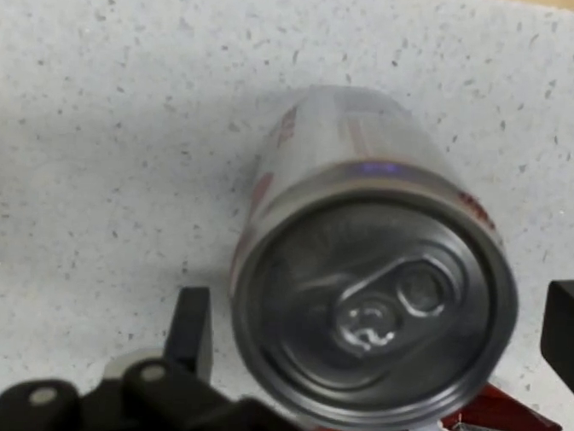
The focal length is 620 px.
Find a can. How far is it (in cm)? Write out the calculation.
Location: (374, 286)
Opposite edges: (244, 228), (517, 306)
Size in pixels = √((517 - 244)² + (306 - 228)²) = 284 px
True size ≈ 5.5 cm
Depth = focal length × true size / size in pixels = 620 × 5.5 / 284 = 12.0 cm
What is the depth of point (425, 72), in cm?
20.3
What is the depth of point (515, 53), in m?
0.20
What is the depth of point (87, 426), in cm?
10.6
